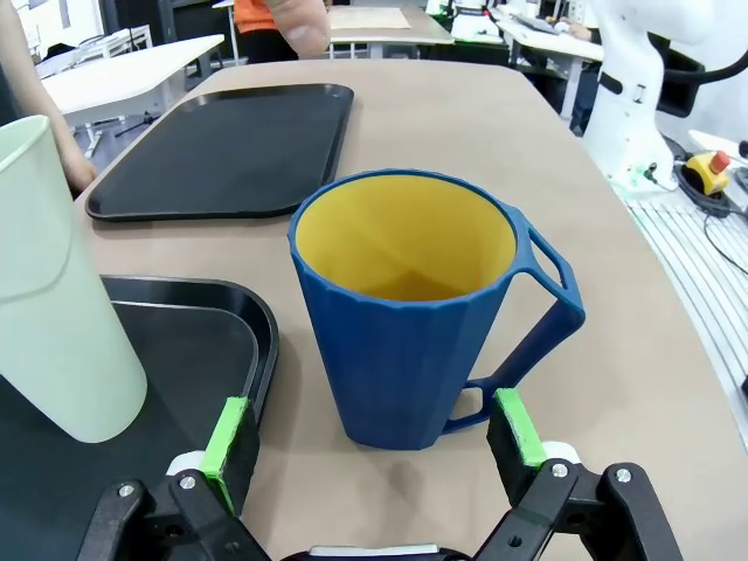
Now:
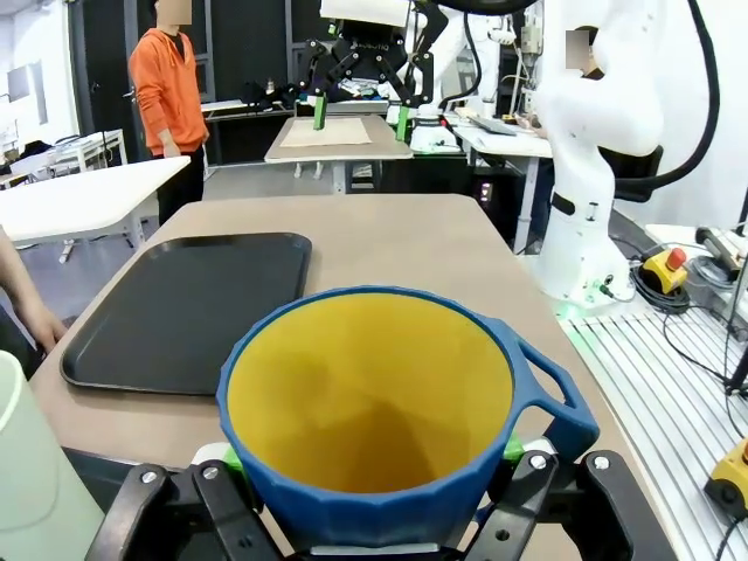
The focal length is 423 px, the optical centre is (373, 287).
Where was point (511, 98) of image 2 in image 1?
[554, 5]
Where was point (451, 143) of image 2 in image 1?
[494, 33]
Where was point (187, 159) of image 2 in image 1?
[221, 37]
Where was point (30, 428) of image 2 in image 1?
[48, 173]
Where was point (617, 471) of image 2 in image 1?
on the gripper
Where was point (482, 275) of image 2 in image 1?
[530, 132]
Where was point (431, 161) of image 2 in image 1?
[473, 49]
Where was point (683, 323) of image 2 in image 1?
[723, 226]
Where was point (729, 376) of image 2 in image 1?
out of view
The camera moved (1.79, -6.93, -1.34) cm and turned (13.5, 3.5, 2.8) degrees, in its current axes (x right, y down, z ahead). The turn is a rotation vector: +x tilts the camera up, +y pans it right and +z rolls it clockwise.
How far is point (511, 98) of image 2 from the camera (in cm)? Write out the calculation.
Same point in image 1: (554, 5)
Lens distortion: too large to triangulate
Estimated depth ≈ 441.2 cm
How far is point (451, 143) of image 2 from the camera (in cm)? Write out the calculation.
Same point in image 1: (494, 33)
Lens distortion: too large to triangulate
Estimated depth ≈ 174.0 cm
